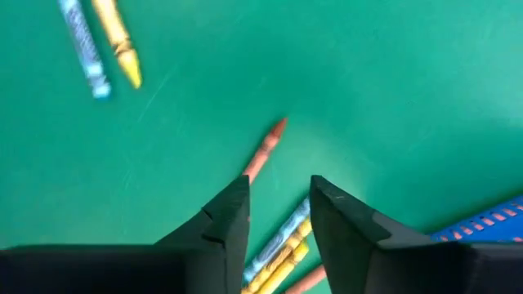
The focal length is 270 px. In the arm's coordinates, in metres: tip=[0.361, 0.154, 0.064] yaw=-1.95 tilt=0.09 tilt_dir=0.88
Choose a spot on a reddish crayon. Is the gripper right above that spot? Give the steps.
Reddish crayon: pixel (263, 153)
Going straight down, the gripper lands at: (285, 141)
Error right in the picture ~ -0.013 m
Error up in the picture ~ -0.006 m
Picture right, in the arm's axes = (cos(yaw), sin(yaw)) = (cos(-1.95), sin(-1.95)) = (-0.370, -0.929)
Picture up, in the arm's axes = (-sin(yaw), cos(yaw)) = (0.929, -0.370)
Move = error right * picture right + error up * picture up = -0.013 * (-0.370, -0.929) + (-0.006) * (0.929, -0.370) = (-0.001, 0.014) m
Goal = tip + move = (0.361, 0.154) + (-0.001, 0.014) = (0.360, 0.168) m
Distance to move = sqrt((-0.001)**2 + 0.014**2) = 0.014 m
Lined up (within 0.02 m)? 0.014 < 0.02, so yes
